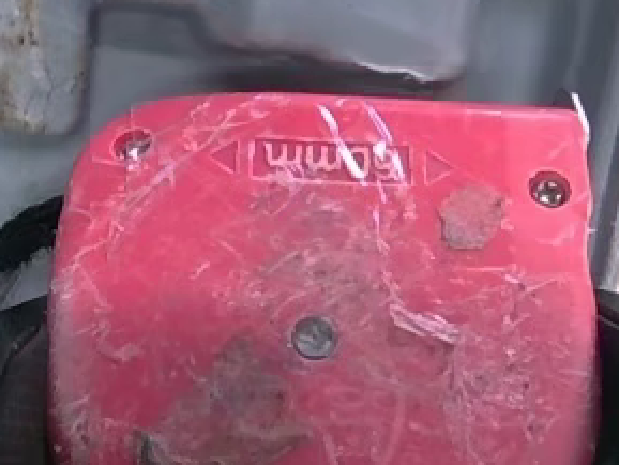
Say which is more distant from the camera: the red tape measure at (x=313, y=281) or the surface at (x=607, y=54).
(1) the surface at (x=607, y=54)
(2) the red tape measure at (x=313, y=281)
=> (1) the surface at (x=607, y=54)
What is the distance between the camera and the surface at (x=193, y=219)?
(1) 5.6 inches
(2) 3.4 inches
=> (2) 3.4 inches
Estimate how far the surface at (x=515, y=313) lies from the red tape measure at (x=313, y=281) in the physical scene.
(1) 0.4 inches
(2) 0.2 inches
(3) 0.8 inches
=> (3) 0.8 inches
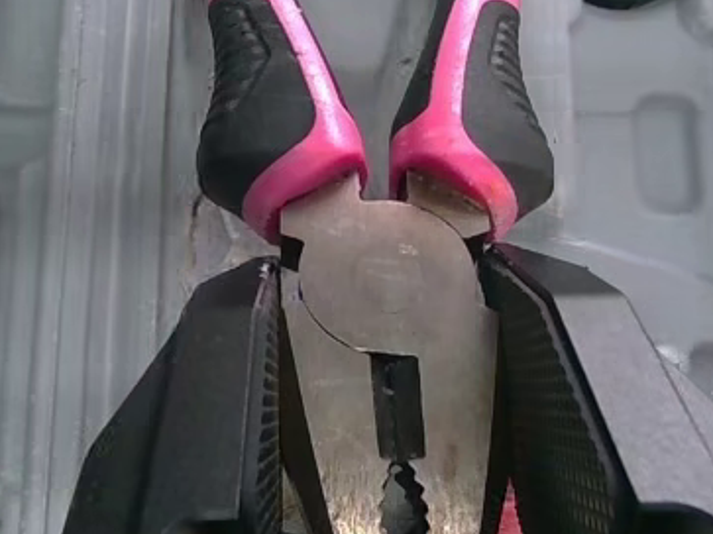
Say which is more distant from the camera: the surface at (x=244, y=122) or the surface at (x=116, y=444).
(1) the surface at (x=244, y=122)
(2) the surface at (x=116, y=444)
=> (1) the surface at (x=244, y=122)
What is the distance between the camera and the pliers at (x=352, y=148)?
(1) 3.7 inches
(2) 13.6 inches
(3) 2.0 inches
(4) 7.1 inches
=> (1) 3.7 inches
Estimate how far the pliers at (x=352, y=148) lies from the surface at (x=456, y=356) in the physical scene.
(1) 1.1 inches
(2) 0.3 inches
(3) 0.6 inches
(4) 0.2 inches
=> (1) 1.1 inches
